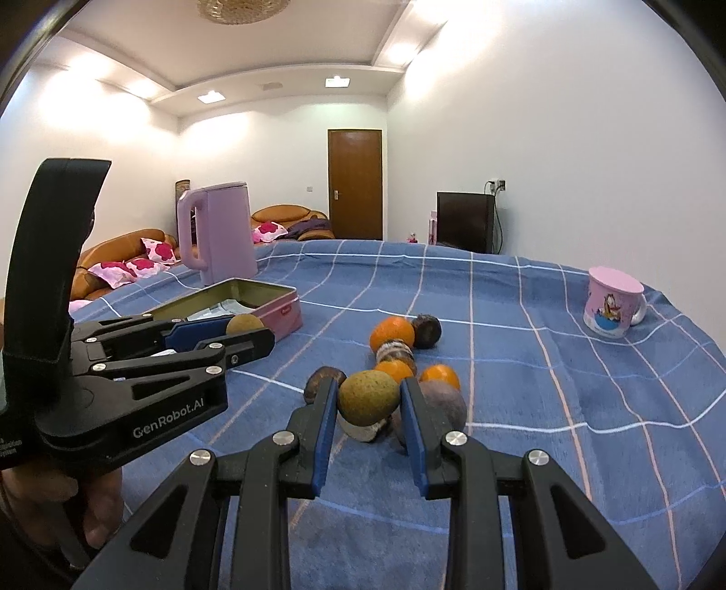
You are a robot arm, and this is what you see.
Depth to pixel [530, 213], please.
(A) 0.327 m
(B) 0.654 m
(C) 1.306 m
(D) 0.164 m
(C) 1.306 m
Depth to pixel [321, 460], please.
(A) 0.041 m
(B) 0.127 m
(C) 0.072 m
(C) 0.072 m
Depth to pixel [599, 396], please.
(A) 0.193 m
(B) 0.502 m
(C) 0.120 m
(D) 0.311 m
(A) 0.193 m
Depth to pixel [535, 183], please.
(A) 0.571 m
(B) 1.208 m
(B) 1.208 m
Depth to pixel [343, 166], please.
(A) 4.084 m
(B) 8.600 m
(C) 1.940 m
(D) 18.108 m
(A) 4.084 m
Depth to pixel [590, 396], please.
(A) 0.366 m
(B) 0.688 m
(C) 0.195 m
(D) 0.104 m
(C) 0.195 m
